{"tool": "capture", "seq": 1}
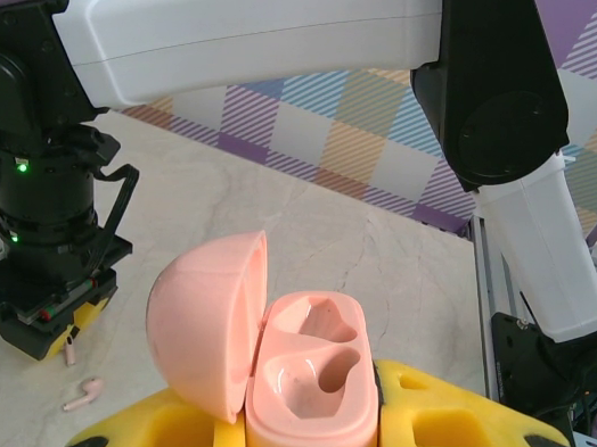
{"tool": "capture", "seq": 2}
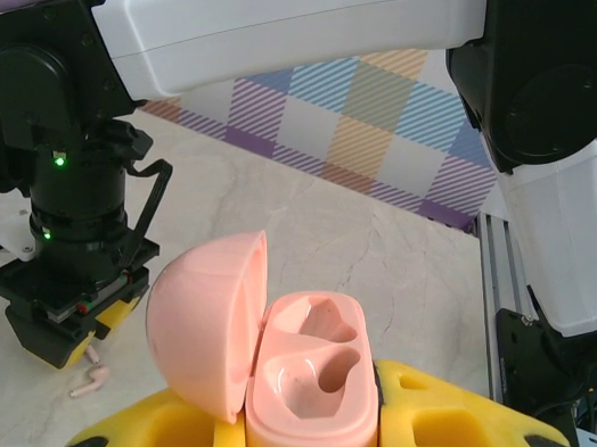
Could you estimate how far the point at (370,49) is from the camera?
roughly 21.7 centimeters
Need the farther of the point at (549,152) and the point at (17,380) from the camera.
the point at (17,380)
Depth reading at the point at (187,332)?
roughly 6.1 centimeters
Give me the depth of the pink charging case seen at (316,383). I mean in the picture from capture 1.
roughly 7.9 centimeters
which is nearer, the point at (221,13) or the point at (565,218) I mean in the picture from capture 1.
the point at (221,13)
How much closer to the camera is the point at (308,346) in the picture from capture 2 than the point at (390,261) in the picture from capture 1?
50.6 centimeters
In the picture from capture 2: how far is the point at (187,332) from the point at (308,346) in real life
roughly 2.5 centimeters
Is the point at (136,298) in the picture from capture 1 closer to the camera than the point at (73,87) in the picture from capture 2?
no
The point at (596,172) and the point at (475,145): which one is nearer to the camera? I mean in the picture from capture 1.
the point at (475,145)
